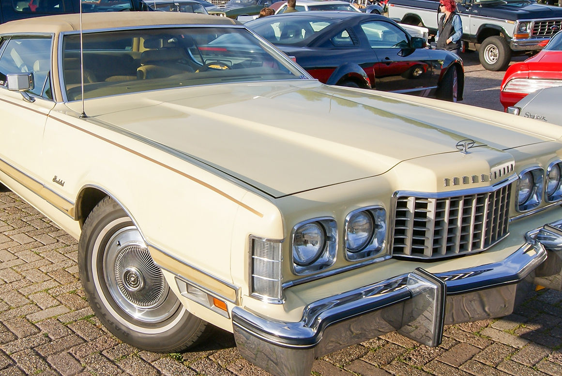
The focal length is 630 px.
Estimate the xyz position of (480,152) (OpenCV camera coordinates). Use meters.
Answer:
(0.88, -0.16, 2.81)

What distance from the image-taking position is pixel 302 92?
4.00 metres

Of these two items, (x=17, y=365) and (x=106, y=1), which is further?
(x=106, y=1)

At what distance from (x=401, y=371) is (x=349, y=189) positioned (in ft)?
3.25

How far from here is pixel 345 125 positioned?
3176 mm

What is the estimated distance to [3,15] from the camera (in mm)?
7376

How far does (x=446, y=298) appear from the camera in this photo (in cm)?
246

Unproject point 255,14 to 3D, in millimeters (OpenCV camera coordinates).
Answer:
(-837, -5752, 21061)

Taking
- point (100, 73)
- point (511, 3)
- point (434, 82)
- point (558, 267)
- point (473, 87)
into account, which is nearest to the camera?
point (558, 267)

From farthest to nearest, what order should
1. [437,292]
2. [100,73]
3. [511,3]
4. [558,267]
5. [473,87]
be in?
1. [511,3]
2. [473,87]
3. [100,73]
4. [558,267]
5. [437,292]

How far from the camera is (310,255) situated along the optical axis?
2.39 m

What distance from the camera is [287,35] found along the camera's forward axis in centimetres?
805

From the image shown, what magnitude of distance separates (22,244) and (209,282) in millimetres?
2492

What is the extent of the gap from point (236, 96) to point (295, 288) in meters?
1.70

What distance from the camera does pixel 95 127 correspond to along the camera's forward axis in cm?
311

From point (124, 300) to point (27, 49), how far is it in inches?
82.0

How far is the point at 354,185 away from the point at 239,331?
714 millimetres

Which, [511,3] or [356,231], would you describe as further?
[511,3]

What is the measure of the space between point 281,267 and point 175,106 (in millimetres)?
1583

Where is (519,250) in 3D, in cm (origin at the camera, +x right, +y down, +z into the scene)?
(105, 27, 279)

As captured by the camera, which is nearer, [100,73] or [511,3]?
[100,73]

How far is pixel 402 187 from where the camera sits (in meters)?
2.58

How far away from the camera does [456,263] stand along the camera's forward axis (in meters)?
2.65
